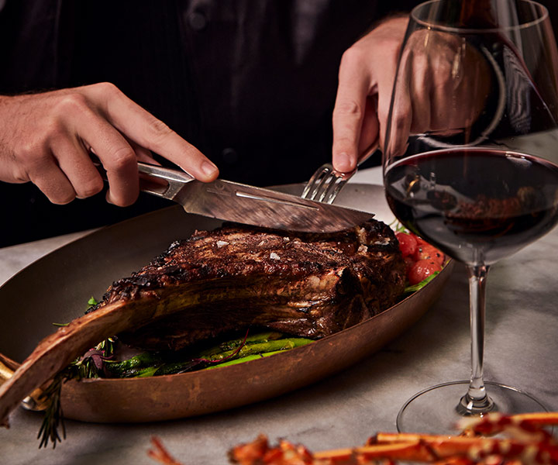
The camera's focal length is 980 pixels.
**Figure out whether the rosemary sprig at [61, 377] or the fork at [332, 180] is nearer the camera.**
The rosemary sprig.

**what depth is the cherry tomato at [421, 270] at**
697 millimeters.

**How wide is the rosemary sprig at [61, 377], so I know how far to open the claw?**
25 millimeters.

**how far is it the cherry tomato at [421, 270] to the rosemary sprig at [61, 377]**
277 millimeters.

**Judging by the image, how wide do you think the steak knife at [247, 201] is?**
24 millimeters.

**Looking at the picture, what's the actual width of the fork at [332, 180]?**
23 millimeters.

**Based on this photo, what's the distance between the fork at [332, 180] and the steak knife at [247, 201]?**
78 millimeters.

